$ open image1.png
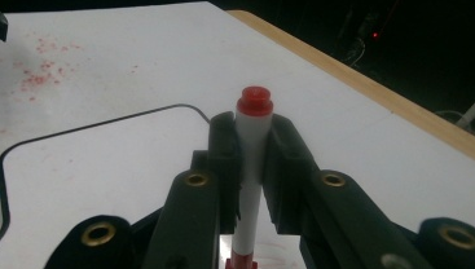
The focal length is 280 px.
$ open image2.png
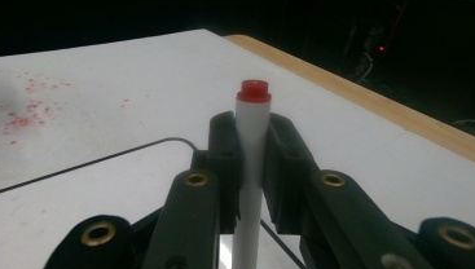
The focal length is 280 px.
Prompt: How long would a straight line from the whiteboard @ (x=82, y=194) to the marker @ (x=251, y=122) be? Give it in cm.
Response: Approximately 15.7 centimetres.

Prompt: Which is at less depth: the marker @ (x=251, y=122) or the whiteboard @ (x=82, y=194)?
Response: The marker.

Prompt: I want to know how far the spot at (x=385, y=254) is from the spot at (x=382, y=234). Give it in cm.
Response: Approximately 0.5 centimetres.

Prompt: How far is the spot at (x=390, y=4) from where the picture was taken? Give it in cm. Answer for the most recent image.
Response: Approximately 161.0 centimetres.

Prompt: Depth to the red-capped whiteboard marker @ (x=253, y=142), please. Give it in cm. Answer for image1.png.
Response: Approximately 9.1 centimetres.

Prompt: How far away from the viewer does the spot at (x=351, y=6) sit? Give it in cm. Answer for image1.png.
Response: Approximately 153.4 centimetres.

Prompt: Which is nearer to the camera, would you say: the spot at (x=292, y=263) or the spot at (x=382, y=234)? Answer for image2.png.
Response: The spot at (x=382, y=234).

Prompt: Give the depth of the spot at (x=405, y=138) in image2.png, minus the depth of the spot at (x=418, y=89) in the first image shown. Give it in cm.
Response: -126.7 centimetres.

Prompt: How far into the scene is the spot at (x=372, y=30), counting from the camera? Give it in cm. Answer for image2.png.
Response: Approximately 164.3 centimetres.

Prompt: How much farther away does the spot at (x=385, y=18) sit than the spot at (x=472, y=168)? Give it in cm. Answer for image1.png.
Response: Approximately 141.7 centimetres.

